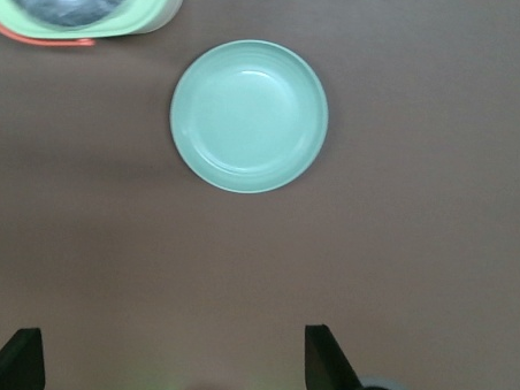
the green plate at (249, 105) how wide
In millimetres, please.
The green plate at (249, 105): about 201 millimetres.
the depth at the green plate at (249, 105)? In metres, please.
Maybe 0.576 metres.
